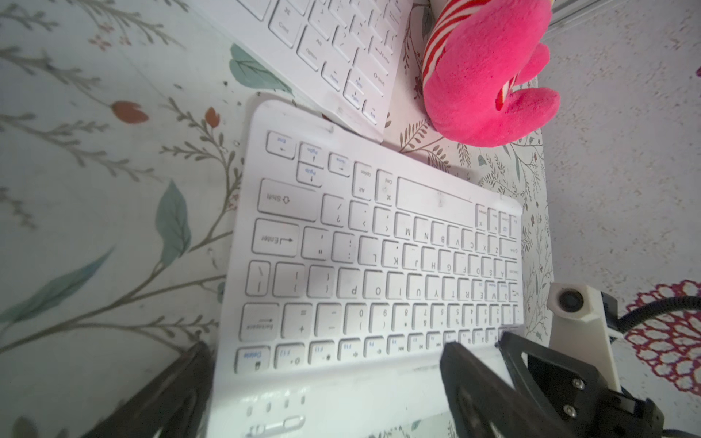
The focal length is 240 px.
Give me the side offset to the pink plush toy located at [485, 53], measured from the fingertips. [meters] Something like 0.088 meters right.
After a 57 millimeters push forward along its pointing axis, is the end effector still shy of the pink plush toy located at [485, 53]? Yes
